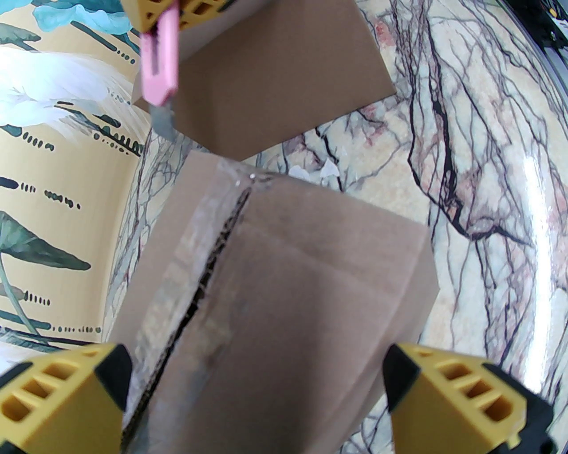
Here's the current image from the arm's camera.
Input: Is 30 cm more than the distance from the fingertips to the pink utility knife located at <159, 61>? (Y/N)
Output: Y
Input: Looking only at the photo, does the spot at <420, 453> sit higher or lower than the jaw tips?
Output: lower
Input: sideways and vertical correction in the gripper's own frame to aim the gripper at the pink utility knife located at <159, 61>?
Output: left: 4.2 cm; up: 9.5 cm
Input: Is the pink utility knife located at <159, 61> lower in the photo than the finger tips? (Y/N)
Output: N
